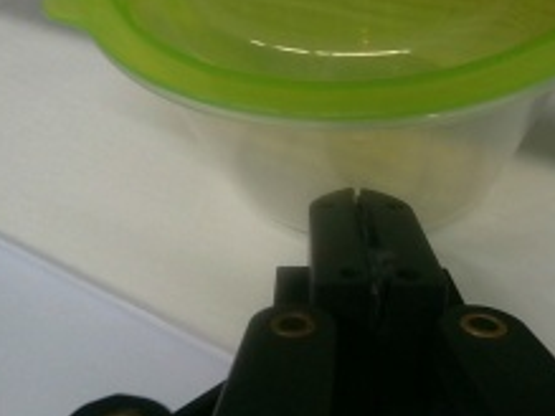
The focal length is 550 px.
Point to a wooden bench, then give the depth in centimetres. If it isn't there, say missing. missing
Find the distance between the spot at x=399, y=376 and the spot at x=274, y=158. A string stretched from the spot at x=399, y=376 to the spot at x=274, y=158 would measure 7 centimetres.
Point to a green lid, then give the depth in centimetres. If it isn't there, say missing. x=361, y=24, 19 centimetres
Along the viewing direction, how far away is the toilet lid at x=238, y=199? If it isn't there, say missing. missing
Tell me: the spot at x=470, y=49 or the spot at x=292, y=308, which is nearer the camera? Comparing how far the spot at x=470, y=49 and the spot at x=292, y=308 are from the camera, the nearer is the spot at x=292, y=308.
